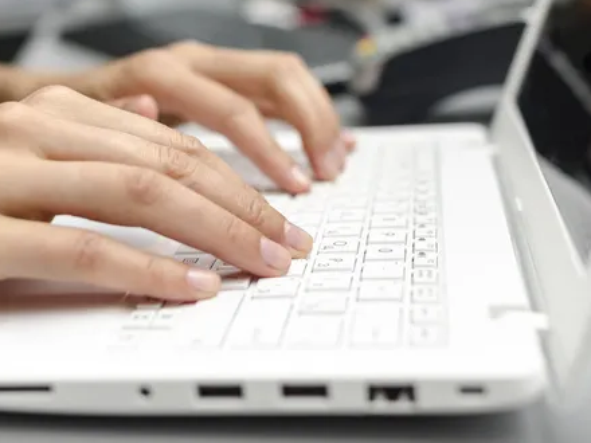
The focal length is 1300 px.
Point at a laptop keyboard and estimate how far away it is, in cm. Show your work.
Location: (336, 277)
Opposite edges: (126, 344), (438, 218)
Size in the image = sqrt((438 - 126)**2 + (344 - 218)**2) = 336 px
Physical size ~ 11.3 cm
Depth = focal length * physical size / size in the image = 1300 * 11.3 / 336 = 43.7 cm
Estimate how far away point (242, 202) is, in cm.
46.3
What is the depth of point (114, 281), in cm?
42.8
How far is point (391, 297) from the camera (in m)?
0.421
